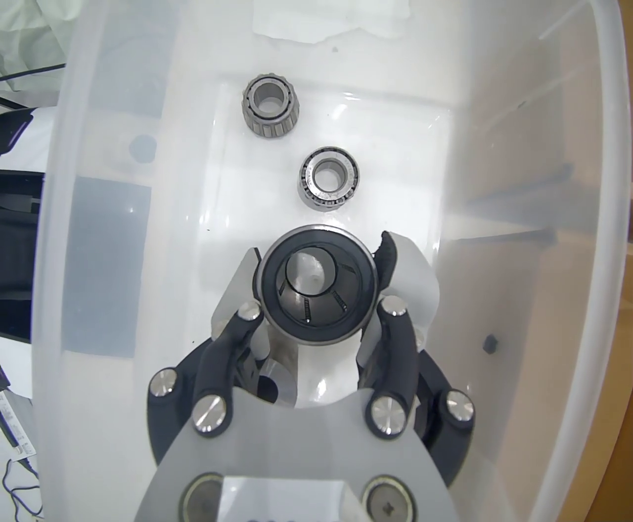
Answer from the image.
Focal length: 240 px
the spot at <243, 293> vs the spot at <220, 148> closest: the spot at <243, 293>
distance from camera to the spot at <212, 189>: 164mm
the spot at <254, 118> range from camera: 149mm
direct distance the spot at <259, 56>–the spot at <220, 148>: 70mm
